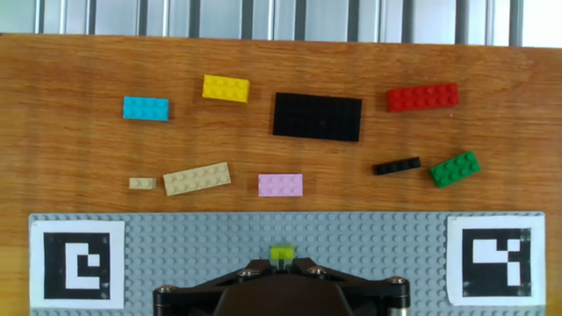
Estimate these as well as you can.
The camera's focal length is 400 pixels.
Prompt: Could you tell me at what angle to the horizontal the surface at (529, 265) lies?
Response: Approx. 1 degree

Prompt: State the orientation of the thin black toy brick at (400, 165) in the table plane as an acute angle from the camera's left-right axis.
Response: Approx. 11 degrees

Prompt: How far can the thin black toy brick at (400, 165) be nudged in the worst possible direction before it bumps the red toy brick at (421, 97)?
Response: Approx. 3.4 centimetres

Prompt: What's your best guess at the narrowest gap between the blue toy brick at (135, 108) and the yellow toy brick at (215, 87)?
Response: Approx. 2.8 centimetres

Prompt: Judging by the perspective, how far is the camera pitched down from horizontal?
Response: Approx. 88 degrees

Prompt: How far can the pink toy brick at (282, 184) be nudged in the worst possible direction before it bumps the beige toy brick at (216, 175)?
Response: Approx. 2.2 centimetres

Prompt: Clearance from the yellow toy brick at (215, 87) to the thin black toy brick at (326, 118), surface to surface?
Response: Approx. 2.0 centimetres

